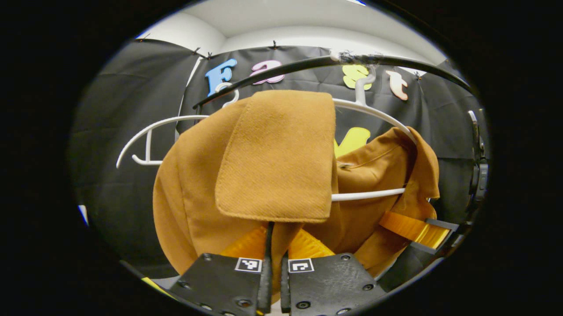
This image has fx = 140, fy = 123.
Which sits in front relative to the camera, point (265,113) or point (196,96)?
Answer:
point (265,113)
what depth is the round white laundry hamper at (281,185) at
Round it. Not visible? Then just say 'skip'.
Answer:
skip
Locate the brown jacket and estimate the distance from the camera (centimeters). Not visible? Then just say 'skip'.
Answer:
(272,153), 7 centimeters
